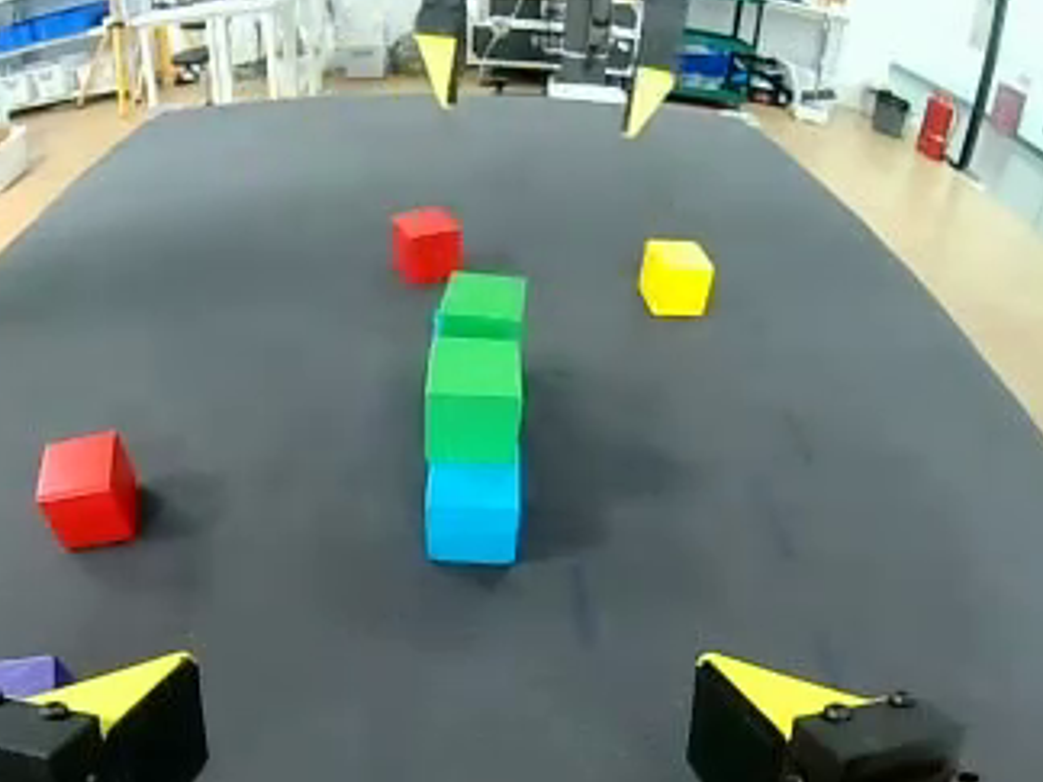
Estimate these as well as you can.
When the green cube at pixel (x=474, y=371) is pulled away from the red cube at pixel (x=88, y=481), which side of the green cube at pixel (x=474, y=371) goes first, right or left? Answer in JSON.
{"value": "right"}

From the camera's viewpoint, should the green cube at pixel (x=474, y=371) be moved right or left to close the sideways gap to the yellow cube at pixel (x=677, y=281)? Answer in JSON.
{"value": "right"}

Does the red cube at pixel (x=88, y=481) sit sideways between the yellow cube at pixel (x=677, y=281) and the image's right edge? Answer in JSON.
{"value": "no"}

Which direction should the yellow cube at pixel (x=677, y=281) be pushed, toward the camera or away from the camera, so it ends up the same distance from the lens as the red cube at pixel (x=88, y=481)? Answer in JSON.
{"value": "toward the camera"}

